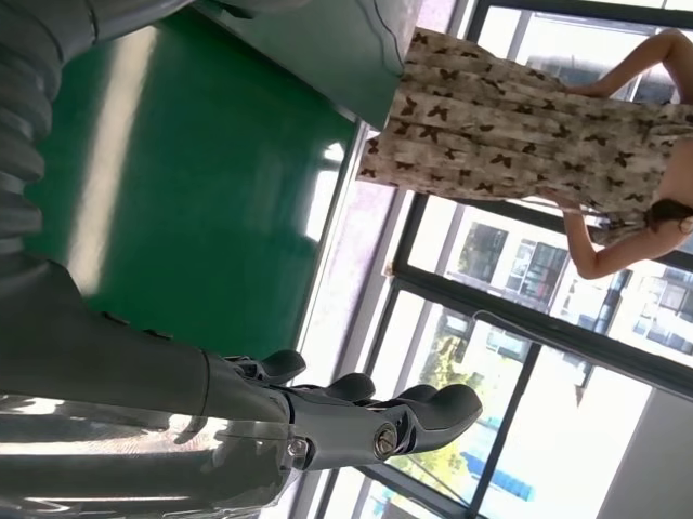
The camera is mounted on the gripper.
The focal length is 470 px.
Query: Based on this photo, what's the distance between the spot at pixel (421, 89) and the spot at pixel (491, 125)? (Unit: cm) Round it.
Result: 19 cm
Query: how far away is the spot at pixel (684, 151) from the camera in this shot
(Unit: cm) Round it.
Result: 96 cm
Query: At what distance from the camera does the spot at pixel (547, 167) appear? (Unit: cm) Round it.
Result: 108 cm
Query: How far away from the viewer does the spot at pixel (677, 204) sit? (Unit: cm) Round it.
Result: 98 cm
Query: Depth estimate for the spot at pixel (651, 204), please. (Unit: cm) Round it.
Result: 101 cm
